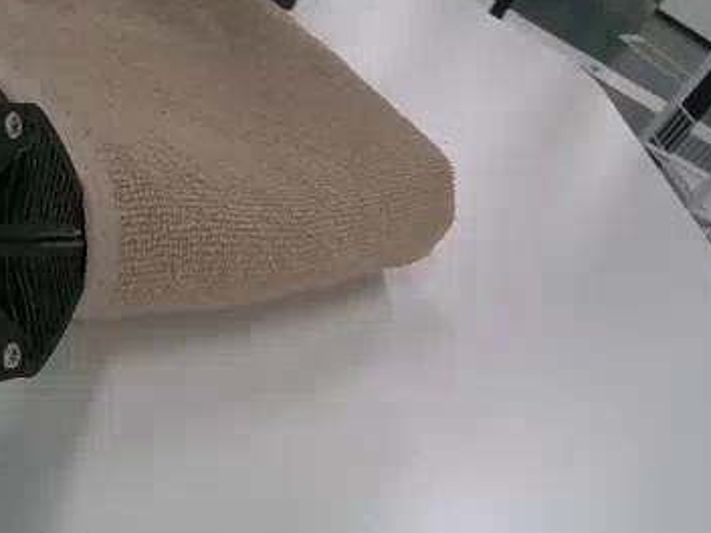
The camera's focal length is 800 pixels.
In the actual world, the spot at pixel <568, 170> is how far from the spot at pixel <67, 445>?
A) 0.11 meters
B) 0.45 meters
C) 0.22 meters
B
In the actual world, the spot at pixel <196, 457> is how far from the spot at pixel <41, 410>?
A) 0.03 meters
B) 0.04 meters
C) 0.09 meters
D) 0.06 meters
B
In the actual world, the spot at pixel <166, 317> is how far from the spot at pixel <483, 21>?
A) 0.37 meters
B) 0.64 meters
B
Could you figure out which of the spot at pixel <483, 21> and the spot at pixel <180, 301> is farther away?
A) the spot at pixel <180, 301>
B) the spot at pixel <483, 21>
B
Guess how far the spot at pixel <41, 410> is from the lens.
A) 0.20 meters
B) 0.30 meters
A
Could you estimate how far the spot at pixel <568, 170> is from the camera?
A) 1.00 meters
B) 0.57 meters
B
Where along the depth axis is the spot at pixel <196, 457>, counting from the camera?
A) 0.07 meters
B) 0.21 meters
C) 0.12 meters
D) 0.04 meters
B
